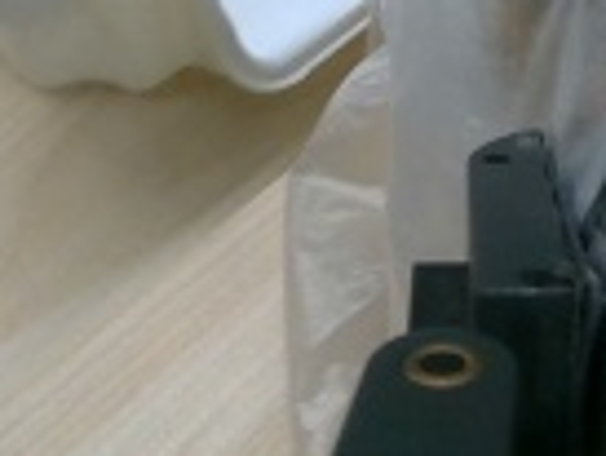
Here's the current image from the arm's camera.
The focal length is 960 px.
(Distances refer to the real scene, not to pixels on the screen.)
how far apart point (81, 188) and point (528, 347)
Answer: 15.8cm
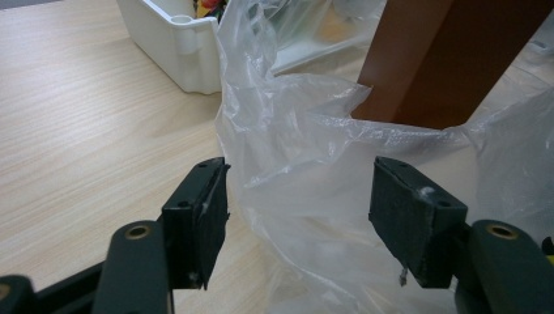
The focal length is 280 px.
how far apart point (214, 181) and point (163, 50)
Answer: 22.1cm
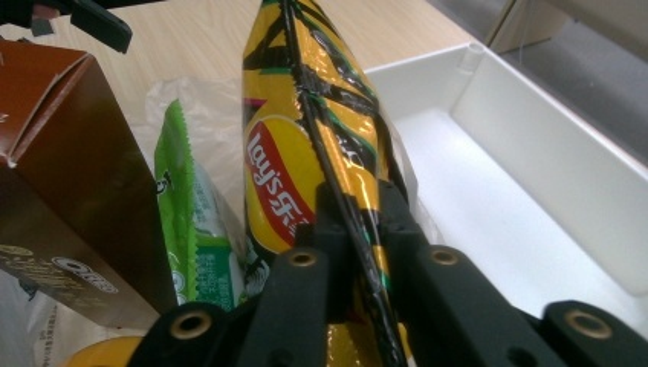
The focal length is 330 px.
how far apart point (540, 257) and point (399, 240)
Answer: 28.9cm
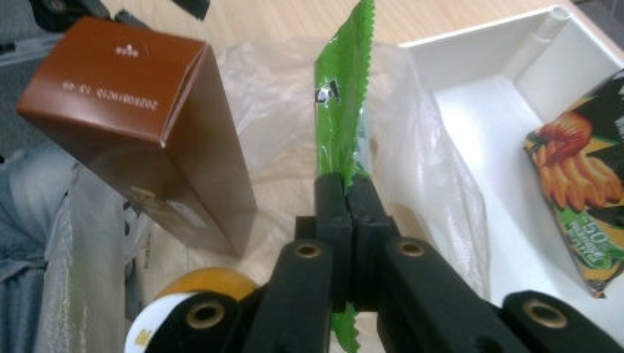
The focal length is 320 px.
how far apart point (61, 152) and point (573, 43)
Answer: 56.2cm
